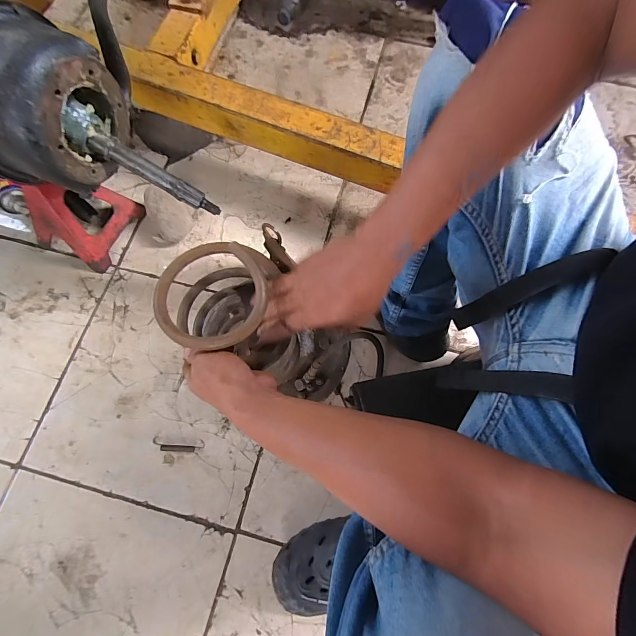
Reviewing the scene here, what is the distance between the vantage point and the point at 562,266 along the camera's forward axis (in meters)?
0.324

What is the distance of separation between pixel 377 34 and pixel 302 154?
571 mm

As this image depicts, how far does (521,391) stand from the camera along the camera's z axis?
1.036 ft

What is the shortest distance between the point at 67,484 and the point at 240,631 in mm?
379

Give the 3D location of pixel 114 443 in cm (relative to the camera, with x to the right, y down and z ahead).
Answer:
(-36.2, 22.6, 61.6)

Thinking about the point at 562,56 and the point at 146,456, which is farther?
the point at 146,456

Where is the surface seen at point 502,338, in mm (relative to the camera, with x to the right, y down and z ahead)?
(202, 23, 371)

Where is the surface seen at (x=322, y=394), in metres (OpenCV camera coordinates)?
(0.010, 0.133, 0.590)

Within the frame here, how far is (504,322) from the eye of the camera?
36.5 centimetres

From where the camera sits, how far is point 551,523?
0.571ft

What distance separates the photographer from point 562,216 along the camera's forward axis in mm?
337

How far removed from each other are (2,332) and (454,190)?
0.832 meters

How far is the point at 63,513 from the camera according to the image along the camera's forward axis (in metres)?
0.578

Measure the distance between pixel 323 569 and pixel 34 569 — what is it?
0.466 meters

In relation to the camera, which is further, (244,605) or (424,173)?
(244,605)

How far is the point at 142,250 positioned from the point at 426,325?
0.605 m

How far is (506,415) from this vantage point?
313 mm

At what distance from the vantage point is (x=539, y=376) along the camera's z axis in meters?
0.308

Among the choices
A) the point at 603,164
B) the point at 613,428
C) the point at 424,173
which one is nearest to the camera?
the point at 613,428

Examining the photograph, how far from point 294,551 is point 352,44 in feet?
3.876

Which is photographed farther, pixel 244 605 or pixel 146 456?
pixel 146 456

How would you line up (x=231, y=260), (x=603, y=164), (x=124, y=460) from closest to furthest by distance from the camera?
(x=603, y=164) → (x=124, y=460) → (x=231, y=260)

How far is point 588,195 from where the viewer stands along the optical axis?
0.336 m
